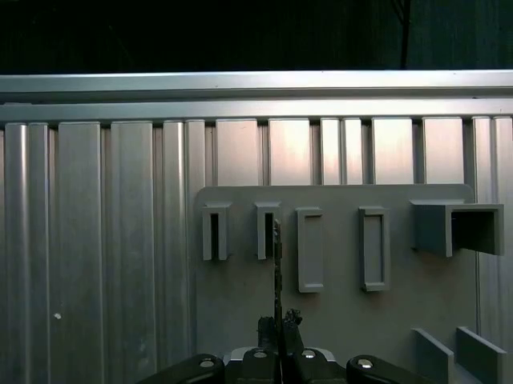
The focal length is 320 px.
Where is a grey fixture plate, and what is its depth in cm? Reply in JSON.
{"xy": [349, 322], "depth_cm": 23.4}
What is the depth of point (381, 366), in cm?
10.4
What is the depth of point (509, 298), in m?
0.24
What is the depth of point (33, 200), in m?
0.23
